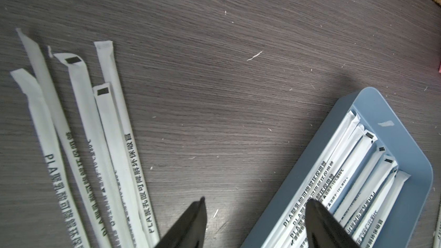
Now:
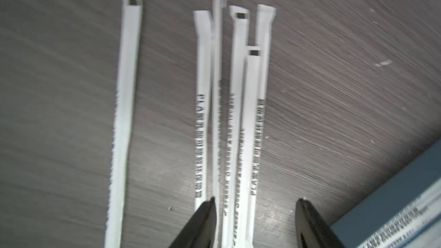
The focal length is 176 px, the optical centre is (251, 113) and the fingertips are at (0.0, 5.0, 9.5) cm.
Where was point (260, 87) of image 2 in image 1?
[122, 122]
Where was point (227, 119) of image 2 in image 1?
[94, 168]
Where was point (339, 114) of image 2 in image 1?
[225, 117]
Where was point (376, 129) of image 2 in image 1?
[269, 117]
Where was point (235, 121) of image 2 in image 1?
[102, 166]
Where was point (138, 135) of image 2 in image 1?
out of view
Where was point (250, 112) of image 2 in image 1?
[117, 151]
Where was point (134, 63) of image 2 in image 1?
out of view
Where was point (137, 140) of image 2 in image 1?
out of view
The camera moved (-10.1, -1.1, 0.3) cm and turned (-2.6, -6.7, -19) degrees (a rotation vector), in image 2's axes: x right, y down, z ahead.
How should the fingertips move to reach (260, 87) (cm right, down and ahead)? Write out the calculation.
Match in image 1: (122, 122)
Lens distortion: small
Corrected for the turn = (122, 122) rotated by (2.6, 6.7, 19) degrees = (156, 77)
Parallax in x = 156 - 260 = -104 px
Pixels from centre = 156 - 251 = -95 px
Depth = (focal length * move right - pixels from centre * move ahead) / parallax = (176 * (-10.1) - (-95) * 0.3) / (-104) = (-1777.6 - (-28.5)) / (-104) = -1749.1 / (-104) = 16.8 cm
Right of the camera ≈ 0.9 cm
Down from the camera ≈ -2.3 cm
Offset = (right, down, depth) - fingertips = (0.9, -2.3, 16.8) - (0.0, 5.0, 9.5) = (0.9, -7.3, 7.3) cm
Between the fingers? no
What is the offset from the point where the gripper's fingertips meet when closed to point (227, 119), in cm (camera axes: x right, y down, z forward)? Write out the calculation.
Match in image 1: (94, 168)
Lens distortion: small
Corrected for the turn = (94, 168) rotated by (2.6, 6.7, 19) degrees = (121, 109)
Parallax in x = 121 - 227 = -106 px
Pixels from centre = 121 - 251 = -130 px
Depth = (focal length * move right - pixels from centre * move ahead) / parallax = (176 * (-10.1) - (-130) * 0.3) / (-106) = (-1777.6 - (-39)) / (-106) = -1738.6 / (-106) = 16.4 cm
Right of the camera = (x - centre x) * depth / focal length = (227 - 251) * 16.4 / 176 = -2.2 cm
Down from the camera = (y - centre y) * depth / focal length = (119 - 113) * 16.4 / 176 = 0.6 cm
Offset = (right, down, depth) - fingertips = (-2.2, 0.6, 16.4) - (0.0, 5.0, 9.5) = (-2.2, -4.4, 6.9) cm
Between the fingers? no
